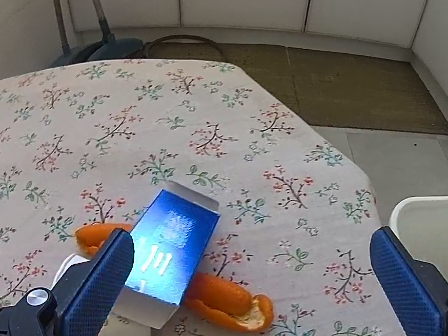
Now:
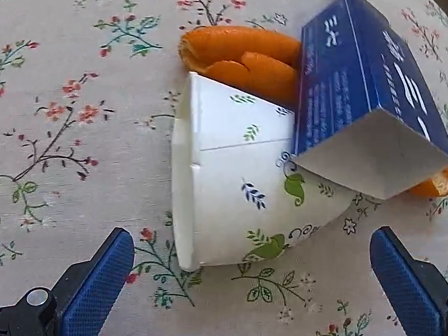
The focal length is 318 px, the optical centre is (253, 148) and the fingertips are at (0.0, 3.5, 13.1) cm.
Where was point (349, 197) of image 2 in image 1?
[145, 328]
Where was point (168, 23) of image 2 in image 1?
[78, 221]
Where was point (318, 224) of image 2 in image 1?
out of view
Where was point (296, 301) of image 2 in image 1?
out of view
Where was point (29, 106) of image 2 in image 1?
[10, 263]
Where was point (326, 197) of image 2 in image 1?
[124, 323]
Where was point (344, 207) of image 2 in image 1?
[146, 334]
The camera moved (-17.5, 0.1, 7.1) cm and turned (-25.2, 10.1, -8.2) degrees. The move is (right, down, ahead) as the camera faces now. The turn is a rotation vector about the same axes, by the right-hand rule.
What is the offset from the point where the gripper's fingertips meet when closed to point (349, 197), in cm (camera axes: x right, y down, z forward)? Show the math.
Same point in image 1: (145, 328)
Lens distortion: too large to triangulate
Depth by eye ≈ 14.4 cm
Right of the camera ≈ 4.5 cm
Down from the camera ≈ 2.3 cm
Offset = (right, down, depth) − fingertips = (4.5, 2.3, 14.4) − (0.0, 3.5, 13.1) = (4.5, -1.2, 1.3) cm
Between the fingers? no
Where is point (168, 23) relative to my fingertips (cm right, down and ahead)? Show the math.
Same point in image 1: (78, 221)
Lens distortion: too large to triangulate
Depth by eye ≈ 17.4 cm
Right of the camera ≈ -5.1 cm
Down from the camera ≈ -7.4 cm
Offset = (right, down, depth) − fingertips = (-5.1, -7.4, 17.4) − (0.0, 3.5, 13.1) = (-5.1, -10.9, 4.3) cm
Between the fingers? no
